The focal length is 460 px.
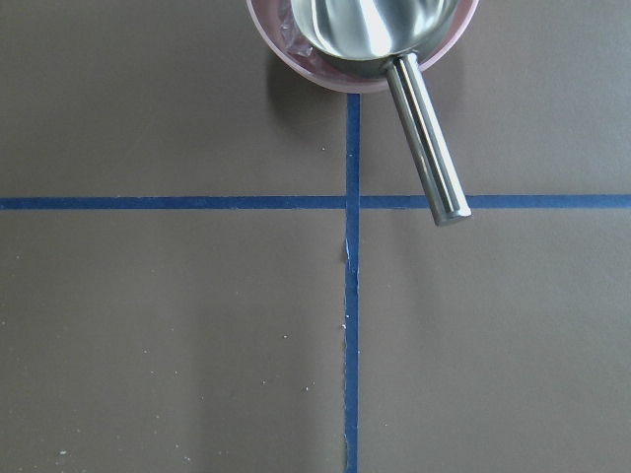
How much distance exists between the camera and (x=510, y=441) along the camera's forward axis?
337 mm

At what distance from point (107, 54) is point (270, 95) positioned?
13.9cm

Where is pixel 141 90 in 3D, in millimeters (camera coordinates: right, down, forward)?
(-141, -117, 367)

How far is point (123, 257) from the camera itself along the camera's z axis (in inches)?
14.39

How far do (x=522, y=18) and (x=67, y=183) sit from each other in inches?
14.90

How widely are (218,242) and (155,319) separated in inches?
3.13

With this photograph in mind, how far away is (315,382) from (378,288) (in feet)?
0.287

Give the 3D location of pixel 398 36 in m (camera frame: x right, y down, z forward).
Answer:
(0.048, -0.115, 0.265)

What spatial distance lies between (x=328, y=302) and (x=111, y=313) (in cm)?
17.4

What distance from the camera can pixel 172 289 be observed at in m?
0.361

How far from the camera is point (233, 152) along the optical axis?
0.359m

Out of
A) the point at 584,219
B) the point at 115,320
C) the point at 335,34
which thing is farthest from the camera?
the point at 115,320

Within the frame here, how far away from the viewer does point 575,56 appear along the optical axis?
33.8cm

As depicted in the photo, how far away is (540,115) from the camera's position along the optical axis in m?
0.339

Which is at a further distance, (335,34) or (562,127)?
(562,127)

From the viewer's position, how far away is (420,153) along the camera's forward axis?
0.794ft

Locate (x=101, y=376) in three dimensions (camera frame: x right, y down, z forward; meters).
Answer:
(-0.173, 0.114, 0.365)

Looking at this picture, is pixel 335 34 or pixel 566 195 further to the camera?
pixel 566 195

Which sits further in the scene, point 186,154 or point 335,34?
point 186,154

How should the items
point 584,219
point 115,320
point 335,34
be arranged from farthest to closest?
point 115,320 > point 584,219 > point 335,34

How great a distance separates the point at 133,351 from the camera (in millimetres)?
363

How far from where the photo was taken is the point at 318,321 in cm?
35.1

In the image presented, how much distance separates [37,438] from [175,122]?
0.917ft
